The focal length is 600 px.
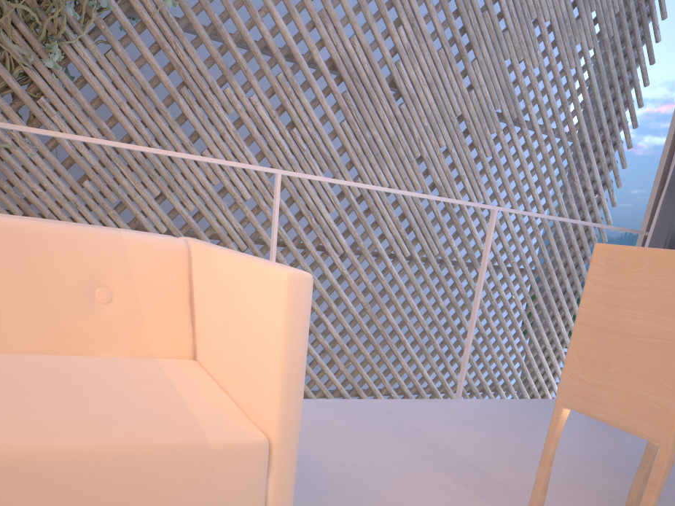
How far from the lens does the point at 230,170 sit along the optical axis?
2.97 metres

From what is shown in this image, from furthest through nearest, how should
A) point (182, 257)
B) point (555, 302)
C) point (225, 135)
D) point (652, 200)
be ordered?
point (555, 302) → point (225, 135) → point (652, 200) → point (182, 257)

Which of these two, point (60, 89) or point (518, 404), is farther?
point (60, 89)

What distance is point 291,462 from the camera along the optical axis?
0.53 m

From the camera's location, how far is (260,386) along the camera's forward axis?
0.56 metres

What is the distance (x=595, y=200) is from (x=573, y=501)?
3.54 metres

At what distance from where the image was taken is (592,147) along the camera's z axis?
4244 millimetres

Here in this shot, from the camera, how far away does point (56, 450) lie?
454 mm

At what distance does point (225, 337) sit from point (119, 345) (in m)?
0.18

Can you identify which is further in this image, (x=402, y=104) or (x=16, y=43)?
(x=402, y=104)

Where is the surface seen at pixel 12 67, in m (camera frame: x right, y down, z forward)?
(-1.17, -0.62, 2.58)

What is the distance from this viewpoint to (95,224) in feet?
8.83

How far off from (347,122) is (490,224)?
1.73 m

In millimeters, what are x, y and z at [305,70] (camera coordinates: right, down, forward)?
(-138, -742, 3123)

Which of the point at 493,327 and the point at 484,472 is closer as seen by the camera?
the point at 484,472

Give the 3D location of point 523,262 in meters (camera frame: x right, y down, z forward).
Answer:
(1.15, 0.06, 3.95)

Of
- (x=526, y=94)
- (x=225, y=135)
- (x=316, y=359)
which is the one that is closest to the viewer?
(x=225, y=135)

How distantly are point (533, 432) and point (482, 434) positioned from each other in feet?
0.49

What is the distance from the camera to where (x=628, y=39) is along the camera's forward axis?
413 cm

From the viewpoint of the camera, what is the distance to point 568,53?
12.8 feet

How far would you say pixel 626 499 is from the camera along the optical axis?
100 cm

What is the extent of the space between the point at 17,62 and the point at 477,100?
7.13ft

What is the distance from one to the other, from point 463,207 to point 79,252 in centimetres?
304
